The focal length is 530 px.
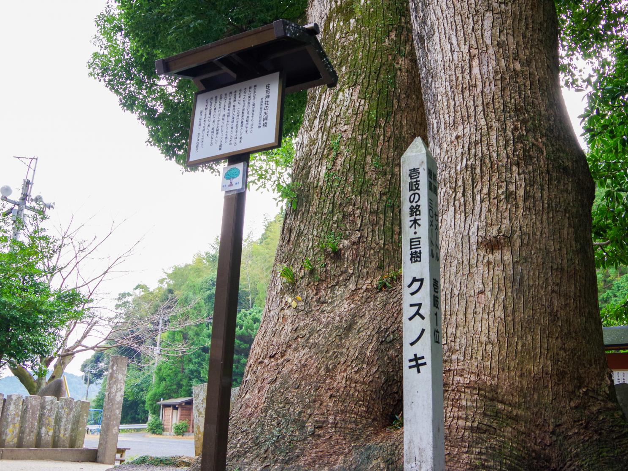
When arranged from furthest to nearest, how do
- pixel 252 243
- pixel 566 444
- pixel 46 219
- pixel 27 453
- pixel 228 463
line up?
pixel 252 243, pixel 46 219, pixel 27 453, pixel 228 463, pixel 566 444

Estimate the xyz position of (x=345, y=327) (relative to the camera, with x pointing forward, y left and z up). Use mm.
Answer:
(4105, -242, -709)

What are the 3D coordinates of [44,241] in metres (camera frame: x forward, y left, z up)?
(12.74, 6.38, -0.14)

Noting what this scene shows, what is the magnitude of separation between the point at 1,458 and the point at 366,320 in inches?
275

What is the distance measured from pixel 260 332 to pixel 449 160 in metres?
2.09

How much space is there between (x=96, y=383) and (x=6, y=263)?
152ft

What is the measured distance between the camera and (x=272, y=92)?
3.43 m

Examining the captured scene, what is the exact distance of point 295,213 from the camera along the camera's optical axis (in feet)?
16.1

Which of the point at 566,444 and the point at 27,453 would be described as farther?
the point at 27,453

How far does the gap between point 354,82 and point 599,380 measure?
3.51m

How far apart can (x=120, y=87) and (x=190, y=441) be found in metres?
21.3

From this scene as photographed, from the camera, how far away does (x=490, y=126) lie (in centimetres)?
380

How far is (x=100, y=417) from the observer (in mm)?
40682

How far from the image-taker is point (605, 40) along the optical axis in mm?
9771

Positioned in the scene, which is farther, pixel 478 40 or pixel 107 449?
pixel 107 449

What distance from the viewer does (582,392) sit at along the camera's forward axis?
126 inches

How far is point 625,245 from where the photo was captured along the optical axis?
724 centimetres

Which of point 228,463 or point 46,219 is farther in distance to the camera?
point 46,219

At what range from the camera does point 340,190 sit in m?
4.81

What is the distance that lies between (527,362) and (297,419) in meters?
1.58

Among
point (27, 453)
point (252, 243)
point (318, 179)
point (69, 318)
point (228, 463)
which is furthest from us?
point (252, 243)

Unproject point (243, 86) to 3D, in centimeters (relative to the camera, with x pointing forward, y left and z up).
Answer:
(355, 47, 99)

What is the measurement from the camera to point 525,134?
373cm
